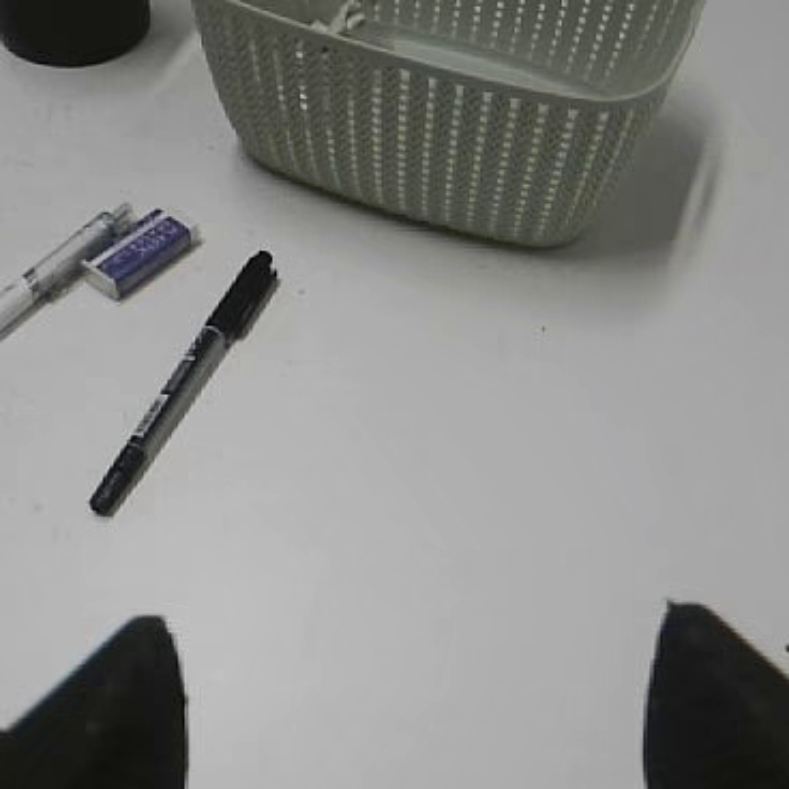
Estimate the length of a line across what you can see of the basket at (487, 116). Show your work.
True size ≈ 17.9 cm
Edges: (232, 123), (646, 123)
Size in the image = 646 − 232 = 414 px
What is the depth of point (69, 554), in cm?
36.4
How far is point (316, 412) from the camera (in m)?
0.405
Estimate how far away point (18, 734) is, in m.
0.090
